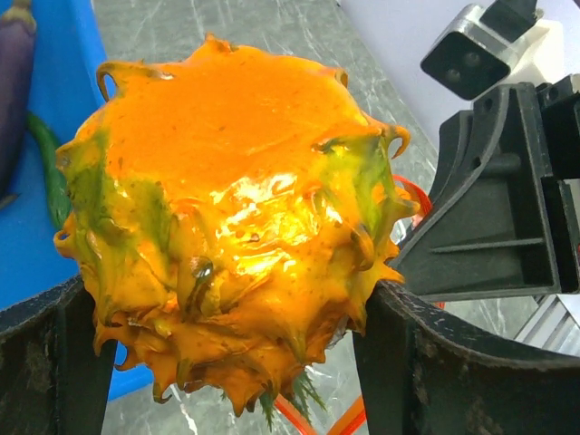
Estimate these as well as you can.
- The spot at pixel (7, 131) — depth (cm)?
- 30.8 centimeters
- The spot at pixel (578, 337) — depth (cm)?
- 71.1 centimeters
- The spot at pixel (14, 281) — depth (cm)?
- 30.9 centimeters
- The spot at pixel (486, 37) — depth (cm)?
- 21.8 centimeters
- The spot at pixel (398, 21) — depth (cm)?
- 77.0 centimeters
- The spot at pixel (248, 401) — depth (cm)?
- 9.1 centimeters
